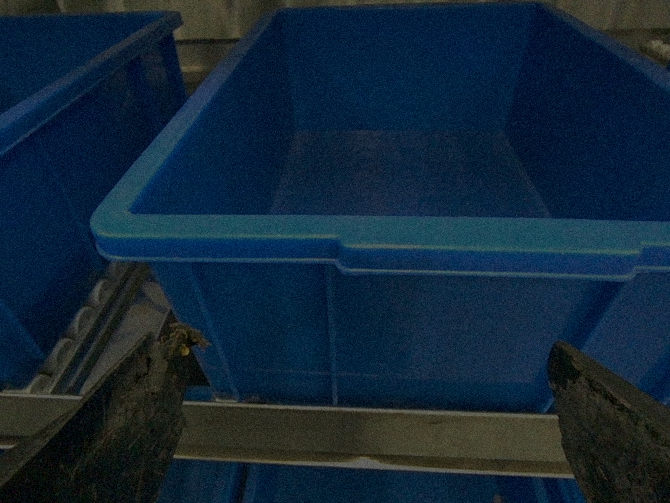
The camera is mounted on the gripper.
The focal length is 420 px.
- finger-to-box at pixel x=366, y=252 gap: 7.0 cm
